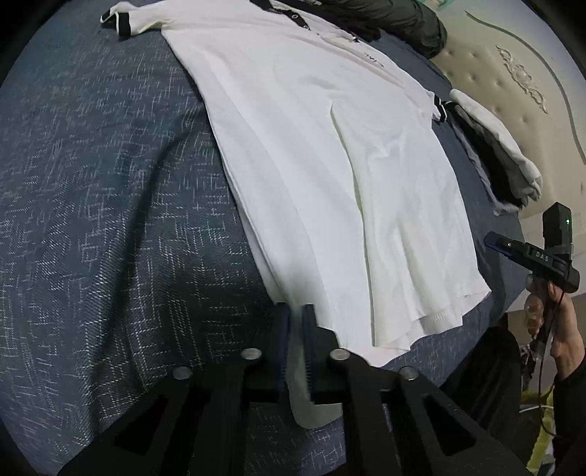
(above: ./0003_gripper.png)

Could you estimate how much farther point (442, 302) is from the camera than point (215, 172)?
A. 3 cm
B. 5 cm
B.
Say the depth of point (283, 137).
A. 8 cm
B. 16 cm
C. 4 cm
B.
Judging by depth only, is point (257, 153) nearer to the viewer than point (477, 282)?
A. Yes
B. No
A.
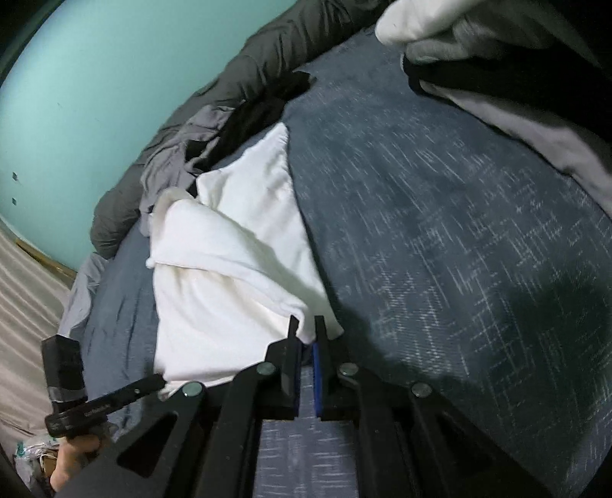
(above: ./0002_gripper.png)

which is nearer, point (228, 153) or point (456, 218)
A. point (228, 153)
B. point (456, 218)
B.
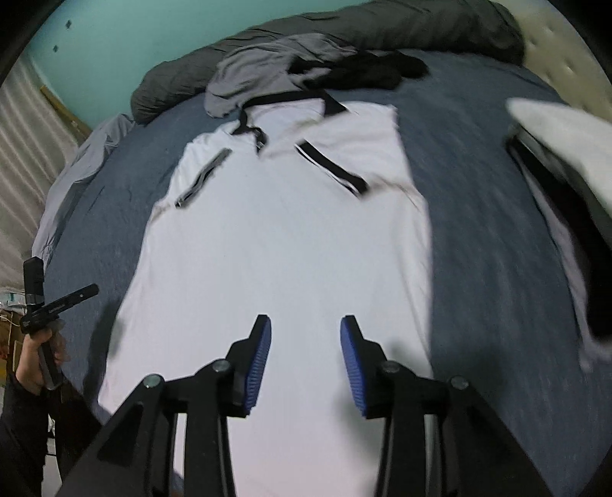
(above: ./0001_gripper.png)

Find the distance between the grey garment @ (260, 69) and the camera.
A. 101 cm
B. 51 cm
B.
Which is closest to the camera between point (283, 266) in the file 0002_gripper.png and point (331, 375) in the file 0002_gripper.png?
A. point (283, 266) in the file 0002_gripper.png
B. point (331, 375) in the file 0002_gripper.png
B.
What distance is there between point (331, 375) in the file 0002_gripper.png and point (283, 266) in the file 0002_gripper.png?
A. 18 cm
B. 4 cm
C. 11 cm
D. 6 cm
C.
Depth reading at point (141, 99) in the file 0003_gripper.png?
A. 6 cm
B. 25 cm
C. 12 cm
C.
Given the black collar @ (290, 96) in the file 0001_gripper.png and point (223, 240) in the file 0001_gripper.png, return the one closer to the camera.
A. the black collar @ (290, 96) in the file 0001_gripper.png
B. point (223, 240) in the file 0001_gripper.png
B.
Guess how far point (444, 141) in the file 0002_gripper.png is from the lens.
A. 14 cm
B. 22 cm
A.
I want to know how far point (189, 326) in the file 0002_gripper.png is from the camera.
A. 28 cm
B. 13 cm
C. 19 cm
C.
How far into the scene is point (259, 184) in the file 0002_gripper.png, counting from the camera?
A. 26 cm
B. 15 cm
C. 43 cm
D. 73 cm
A.
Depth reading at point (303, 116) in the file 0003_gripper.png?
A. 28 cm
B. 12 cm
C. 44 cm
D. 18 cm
D.
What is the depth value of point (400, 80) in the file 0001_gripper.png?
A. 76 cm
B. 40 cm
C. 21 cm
B.
